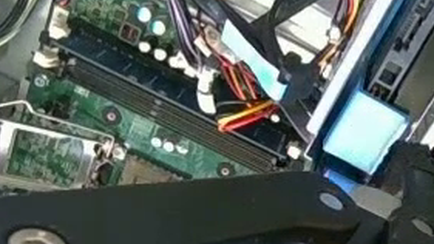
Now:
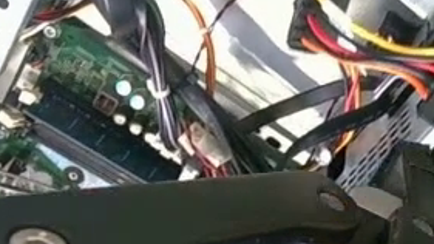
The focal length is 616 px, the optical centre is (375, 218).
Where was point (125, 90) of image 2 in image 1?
[146, 16]
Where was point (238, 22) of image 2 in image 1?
out of view
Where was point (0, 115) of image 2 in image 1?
[36, 56]
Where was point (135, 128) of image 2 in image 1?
[159, 54]
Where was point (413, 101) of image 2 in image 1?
out of view
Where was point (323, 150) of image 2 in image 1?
[332, 28]
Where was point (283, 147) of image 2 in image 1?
[304, 60]
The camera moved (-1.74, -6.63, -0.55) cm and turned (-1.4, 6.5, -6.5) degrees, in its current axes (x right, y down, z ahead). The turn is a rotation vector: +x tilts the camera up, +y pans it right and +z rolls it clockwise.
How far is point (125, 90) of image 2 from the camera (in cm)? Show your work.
Same point in image 1: (146, 16)
Lens distortion: small
Without the rotation = (146, 16) rotated by (1.4, -6.5, 6.5) degrees = (87, -41)
Shift in y = -41 - 90 = -131 px
Pixels from centre = -41 - 218 = -259 px
Depth = (focal length × move down - pixels from centre × move ahead) / shift = (616 × (-6.63) - (-259) × (-0.55)) / (-131) = (-4084.08 - 142.45) / (-131) = -4226.53 / (-131) = 32.3 cm
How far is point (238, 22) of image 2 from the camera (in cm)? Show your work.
Same point in image 1: out of view, so can't triangulate
Depth ≈ 32.3 cm
